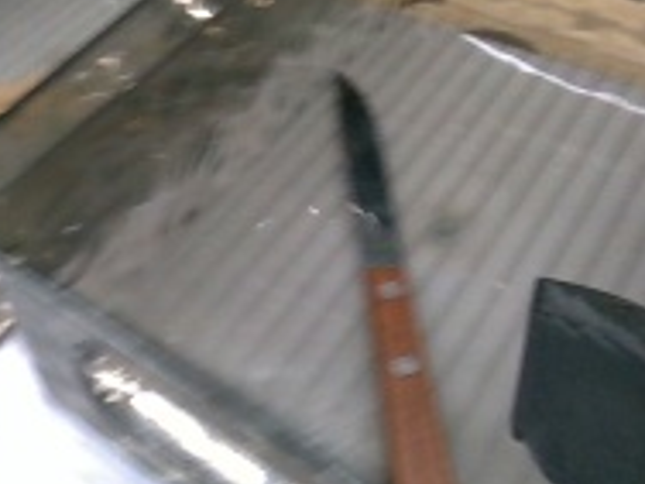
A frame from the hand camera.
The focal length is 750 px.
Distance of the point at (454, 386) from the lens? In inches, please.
9.3

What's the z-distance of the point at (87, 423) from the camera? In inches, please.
8.3

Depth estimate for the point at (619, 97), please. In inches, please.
12.7

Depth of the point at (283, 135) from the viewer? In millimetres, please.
296

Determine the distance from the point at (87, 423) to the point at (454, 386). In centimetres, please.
11.1

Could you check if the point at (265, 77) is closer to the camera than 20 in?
yes

